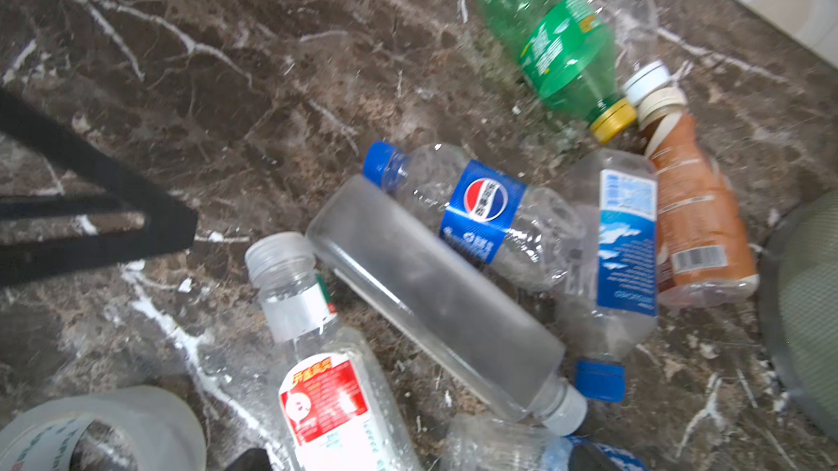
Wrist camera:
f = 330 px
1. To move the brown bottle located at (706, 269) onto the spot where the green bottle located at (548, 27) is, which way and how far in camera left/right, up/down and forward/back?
Left: 0.09 meters; up: 0.17 meters; forward: 0.03 meters.
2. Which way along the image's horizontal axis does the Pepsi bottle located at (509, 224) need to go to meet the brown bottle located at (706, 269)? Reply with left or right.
Right.
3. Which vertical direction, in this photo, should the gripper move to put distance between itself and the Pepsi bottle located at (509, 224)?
Down.
